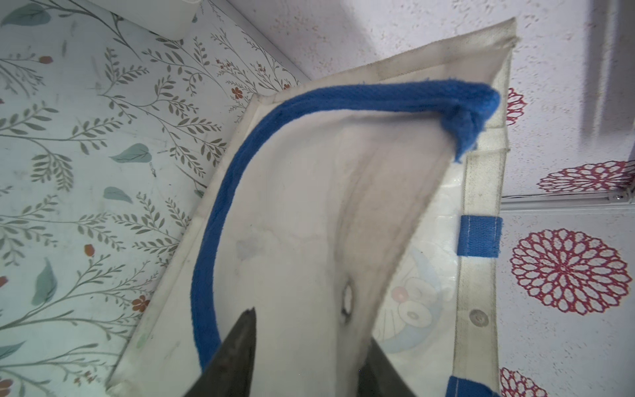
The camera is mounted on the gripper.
Prompt: What is the distance between the camera and the spot at pixel (560,12) in inches? Reply in plain English.
Response: Estimated at 10.0 inches.

Prompt: Checking: how far is the spot at pixel (214,108) from my camera right now in inches? Reply in plain English.
Response: It's about 10.7 inches away.

Prompt: From the spot at pixel (490,267), how far is the spot at pixel (560,12) in inches? Reply in plain English.
Response: Estimated: 11.3 inches.

Prompt: depth of the spot at pixel (547,386) relative to the spot at pixel (490,267), how much more
[inches] Reply in plain English.
Response: The spot at pixel (547,386) sits 13.9 inches further back.

